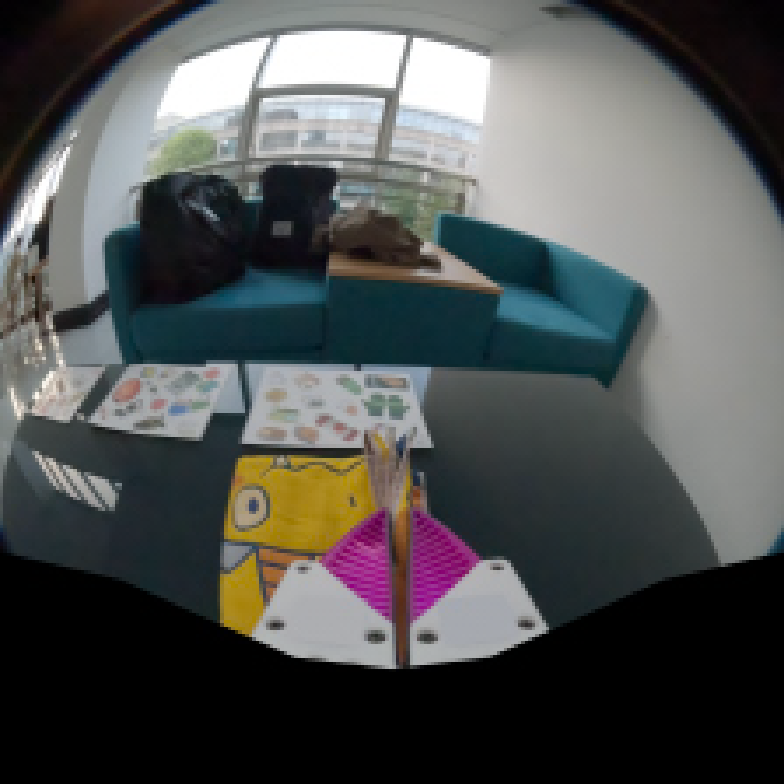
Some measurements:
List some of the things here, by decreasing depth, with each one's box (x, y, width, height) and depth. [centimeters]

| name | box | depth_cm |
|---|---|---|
| teal sofa | [434, 214, 214, 171] | 110.9 |
| black backpack | [248, 164, 88, 106] | 89.7 |
| wooden top side table | [329, 242, 175, 56] | 82.9 |
| brown jacket | [329, 206, 112, 60] | 72.5 |
| teal sofa | [105, 224, 221, 140] | 68.0 |
| black backpack | [140, 172, 105, 132] | 57.0 |
| white sticker sheet | [242, 364, 192, 88] | 36.1 |
| white sticker sheet | [88, 364, 146, 77] | 31.6 |

